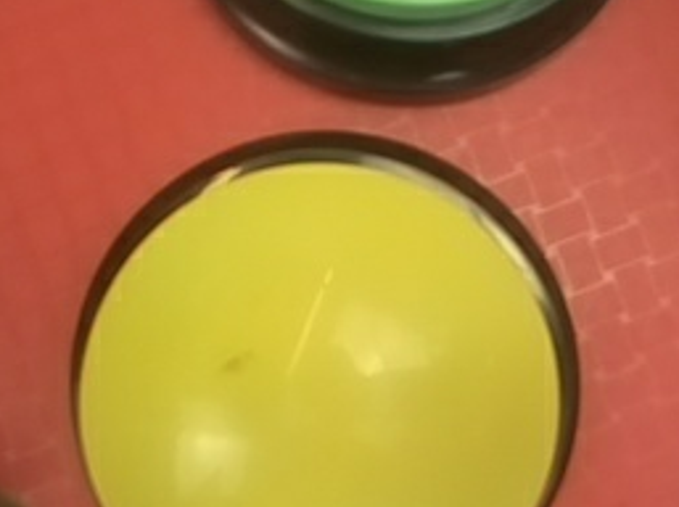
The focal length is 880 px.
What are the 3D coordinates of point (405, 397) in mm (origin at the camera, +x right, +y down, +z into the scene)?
(9, 20, 123)

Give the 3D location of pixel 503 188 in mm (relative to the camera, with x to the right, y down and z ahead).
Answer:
(30, -12, 157)

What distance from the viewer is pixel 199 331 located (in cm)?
12.4

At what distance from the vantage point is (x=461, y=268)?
125mm

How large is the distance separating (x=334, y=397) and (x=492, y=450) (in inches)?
0.94

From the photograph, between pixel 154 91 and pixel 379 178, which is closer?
pixel 379 178

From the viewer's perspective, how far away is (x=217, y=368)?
124 mm

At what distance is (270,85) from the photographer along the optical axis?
6.23 inches

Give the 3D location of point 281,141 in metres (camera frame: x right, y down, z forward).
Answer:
(-0.010, -0.019, 0.146)

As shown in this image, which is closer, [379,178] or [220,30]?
[379,178]

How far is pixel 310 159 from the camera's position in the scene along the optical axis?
0.130m

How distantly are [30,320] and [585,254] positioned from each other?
0.100m

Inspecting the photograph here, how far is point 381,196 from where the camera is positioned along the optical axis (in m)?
0.126

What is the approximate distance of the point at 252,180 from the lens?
0.413 feet

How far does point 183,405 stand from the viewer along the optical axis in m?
0.124

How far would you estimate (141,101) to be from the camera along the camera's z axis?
0.520 ft

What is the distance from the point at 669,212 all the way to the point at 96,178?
4.11 inches

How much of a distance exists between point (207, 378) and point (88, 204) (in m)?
0.051

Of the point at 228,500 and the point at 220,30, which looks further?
the point at 220,30

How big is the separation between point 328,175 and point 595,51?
0.208ft
